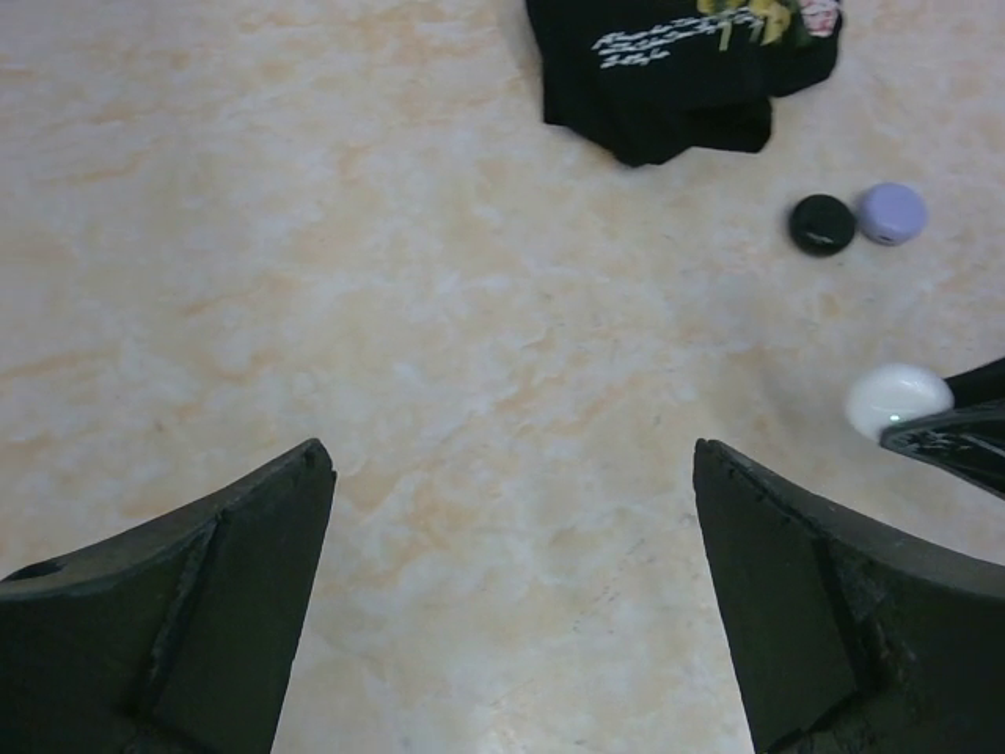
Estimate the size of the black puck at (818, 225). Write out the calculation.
True size ≈ 4.9 cm
Endpoints: (789, 225), (856, 225)
Size in pixels = 856 − 789 = 67 px
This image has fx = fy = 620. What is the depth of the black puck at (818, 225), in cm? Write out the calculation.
Distance from the camera = focal length × true size ÷ size in pixels = 620 × 4.9 ÷ 67 = 45.3 cm
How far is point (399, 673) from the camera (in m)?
0.341
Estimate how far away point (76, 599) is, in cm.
6.2
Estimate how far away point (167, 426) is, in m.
0.378
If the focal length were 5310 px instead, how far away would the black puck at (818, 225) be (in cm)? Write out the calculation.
Distance from the camera = focal length × true size ÷ size in pixels = 5310 × 4.9 ÷ 67 = 388.3 cm
